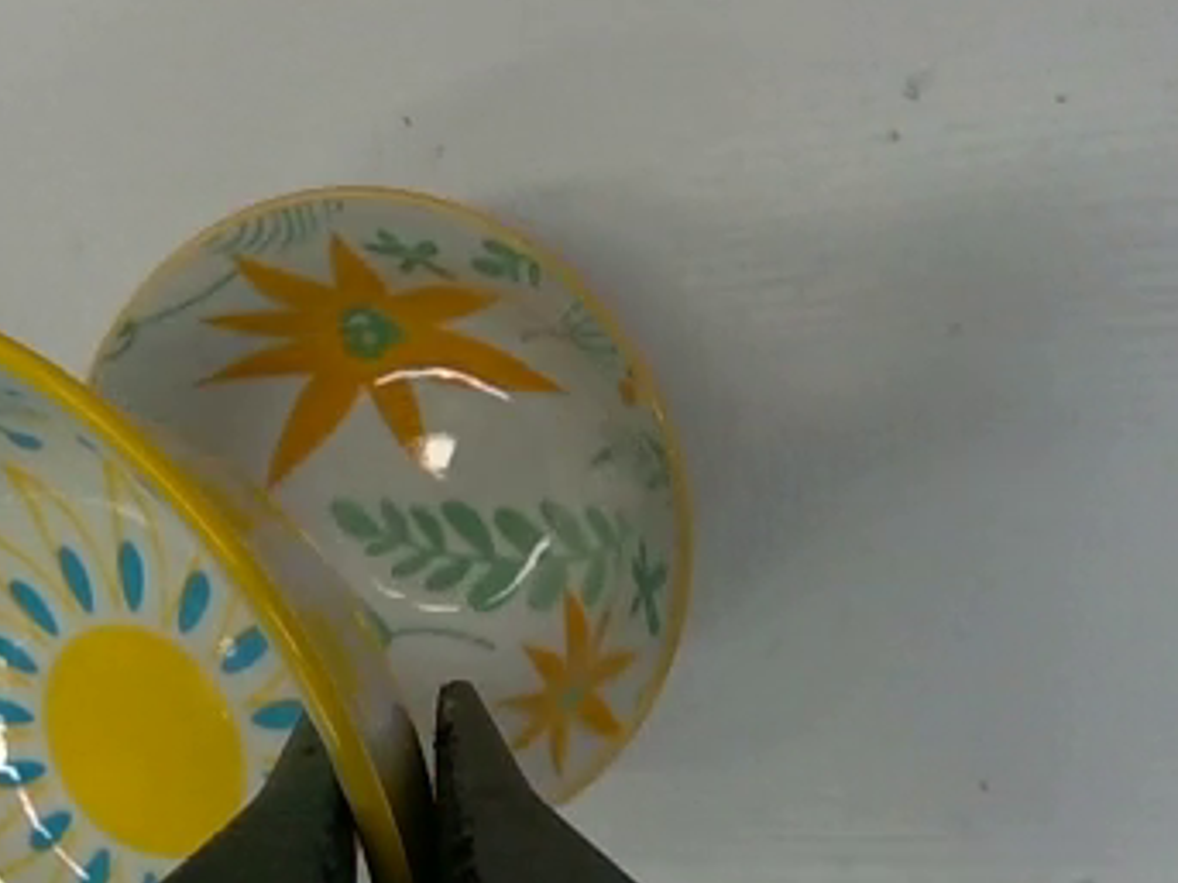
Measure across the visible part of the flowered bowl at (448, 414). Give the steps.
Physical size ~ 11.4 cm
Opposite edges: (224, 219), (668, 669)
Size in the image = sqrt((668 - 224)**2 + (669 - 219)**2) = 632 px
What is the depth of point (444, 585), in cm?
29.3
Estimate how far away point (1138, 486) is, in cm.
24.7
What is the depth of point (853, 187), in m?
0.26
